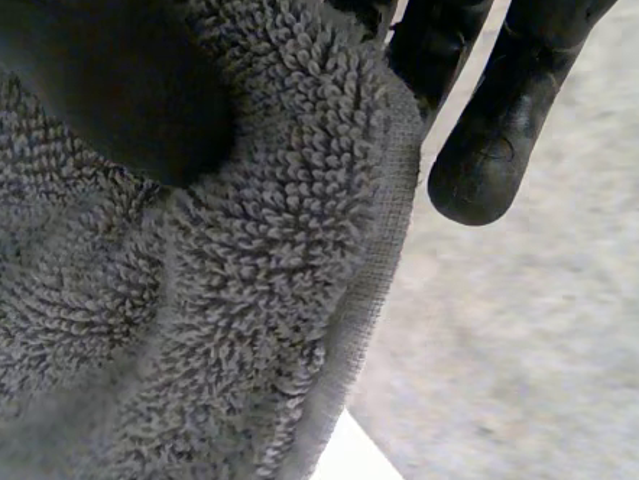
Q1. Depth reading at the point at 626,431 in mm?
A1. roughly 570 mm

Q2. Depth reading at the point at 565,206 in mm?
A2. roughly 568 mm

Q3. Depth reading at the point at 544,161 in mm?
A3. roughly 570 mm

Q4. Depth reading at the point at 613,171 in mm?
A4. roughly 551 mm

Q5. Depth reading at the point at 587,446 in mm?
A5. roughly 583 mm

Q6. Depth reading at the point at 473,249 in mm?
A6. roughly 601 mm

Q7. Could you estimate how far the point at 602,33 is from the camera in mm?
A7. roughly 539 mm

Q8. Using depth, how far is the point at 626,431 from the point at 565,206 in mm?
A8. roughly 228 mm

